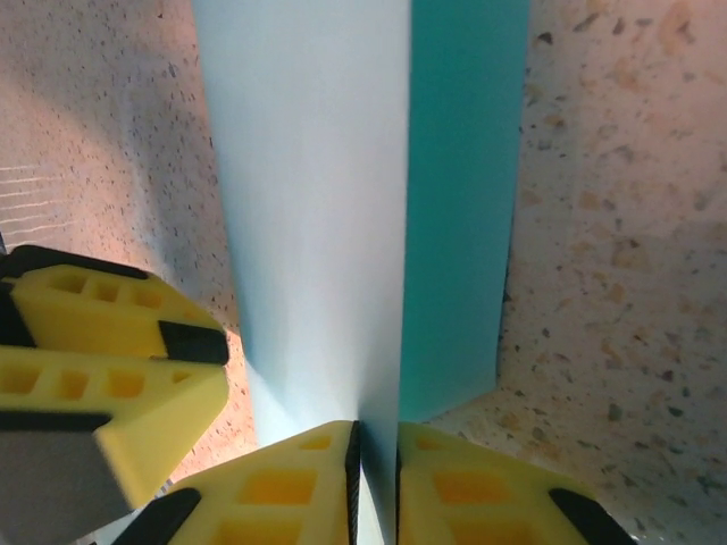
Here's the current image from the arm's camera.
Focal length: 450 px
### From where this photo was taken, how far away is point (387, 434)? In cm, please.
8.2 centimetres

### What's the distance to point (431, 133) from the camera position? In cm, please.
6.7 centimetres

### Depth of point (92, 261) from the viewer? In cm, please.
15.0 centimetres

### How far is point (431, 133) away from point (387, 434)? In cm, please.
5.3 centimetres

